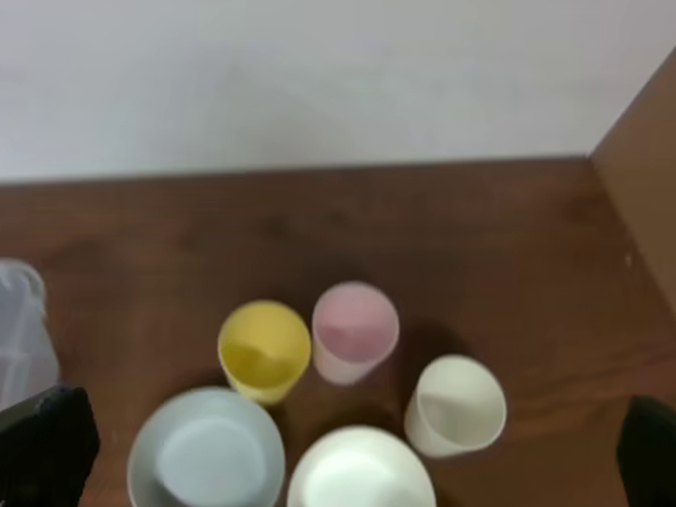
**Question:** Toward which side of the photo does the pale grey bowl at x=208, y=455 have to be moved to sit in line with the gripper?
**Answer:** right

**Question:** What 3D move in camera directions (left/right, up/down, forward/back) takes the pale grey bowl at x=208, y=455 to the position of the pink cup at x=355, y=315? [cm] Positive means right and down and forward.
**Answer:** +12.7, -11.7, +2.9

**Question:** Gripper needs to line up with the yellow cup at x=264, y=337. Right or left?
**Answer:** left

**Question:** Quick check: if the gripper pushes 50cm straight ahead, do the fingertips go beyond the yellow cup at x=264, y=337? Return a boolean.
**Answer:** true

